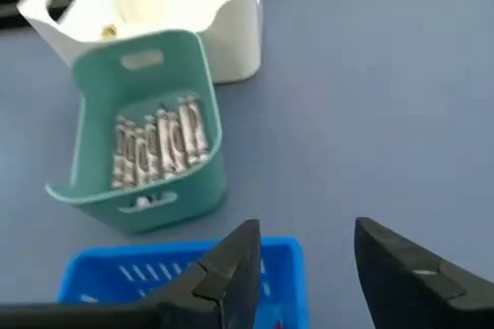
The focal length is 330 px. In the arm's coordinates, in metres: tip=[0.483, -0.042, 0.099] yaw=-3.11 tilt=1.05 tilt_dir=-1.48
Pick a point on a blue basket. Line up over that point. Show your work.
Blue basket: pixel (112, 275)
Spot straight below the gripper: (310, 285)
Error right in the picture ≈ -0.101 m
Error up in the picture ≈ 0.015 m
Picture right, in the arm's axes = (cos(yaw), sin(yaw)) = (cos(-3.11), sin(-3.11)) = (-1.000, -0.032)
Picture up, in the arm's axes = (-sin(yaw), cos(yaw)) = (0.032, -1.000)
Move = error right · picture right + error up · picture up = -0.101 · (-1.000, -0.032) + 0.015 · (0.032, -1.000) = (0.101, -0.012) m
Target = tip + move = (0.483, -0.042) + (0.101, -0.012) = (0.584, -0.054) m
Distance to move = √(0.101² + (-0.012)²) = 0.102 m
Already lined up (within 0.02 m)? 0.102 ≥ 0.02, so no
